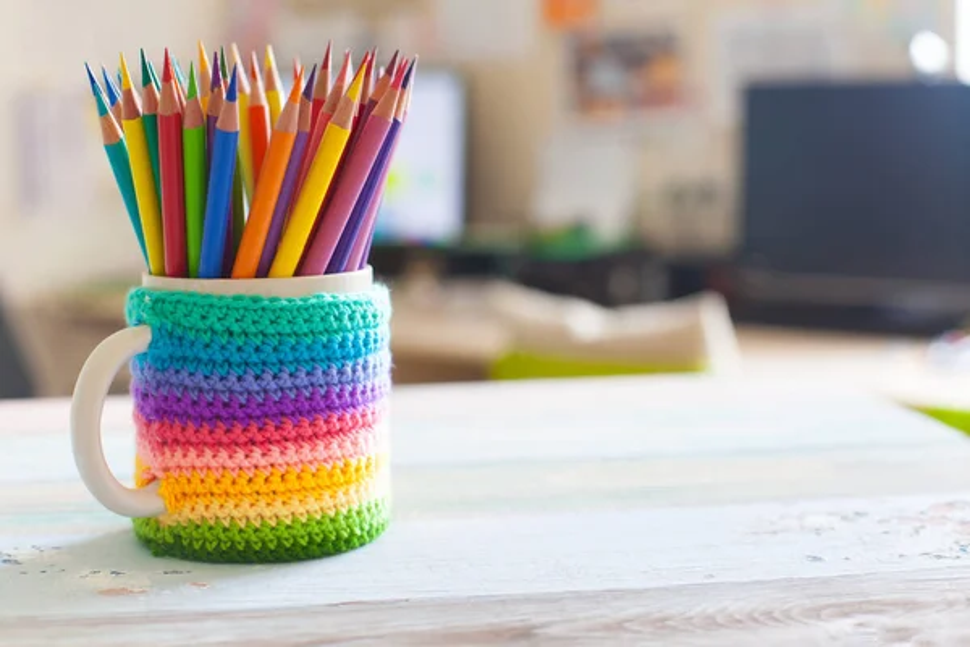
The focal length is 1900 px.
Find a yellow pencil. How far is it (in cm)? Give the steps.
Pixel: (143, 173)
Edges: (122, 54), (160, 275)
Size in pixels = √((160 − 122)² + (275 − 54)²) = 224 px
True size ≈ 8.1 cm
Distance from the camera = focal length × true size ÷ size in pixels = 1900 × 8.1 ÷ 224 = 68.7 cm
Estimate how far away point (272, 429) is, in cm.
68.6
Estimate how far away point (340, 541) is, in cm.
69.6
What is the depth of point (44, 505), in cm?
75.9
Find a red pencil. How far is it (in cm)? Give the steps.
Pixel: (172, 175)
Edges: (167, 49), (177, 275)
Size in pixels = √((177 − 167)² + (275 − 49)²) = 226 px
True size ≈ 8.1 cm
Distance from the camera = focal length × true size ÷ size in pixels = 1900 × 8.1 ÷ 226 = 68.1 cm
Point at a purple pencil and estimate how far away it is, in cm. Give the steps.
Pixel: (288, 178)
Edges: (262, 277), (316, 67)
Size in pixels = √((316 − 262)² + (277 − 67)²) = 217 px
True size ≈ 7.8 cm
Distance from the camera = focal length × true size ÷ size in pixels = 1900 × 7.8 ÷ 217 = 68.3 cm
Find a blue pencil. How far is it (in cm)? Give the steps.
Pixel: (220, 185)
Edges: (209, 277), (235, 68)
Size in pixels = √((235 − 209)² + (277 − 68)²) = 211 px
True size ≈ 7.4 cm
Distance from the camera = focal length × true size ÷ size in pixels = 1900 × 7.4 ÷ 211 = 66.6 cm
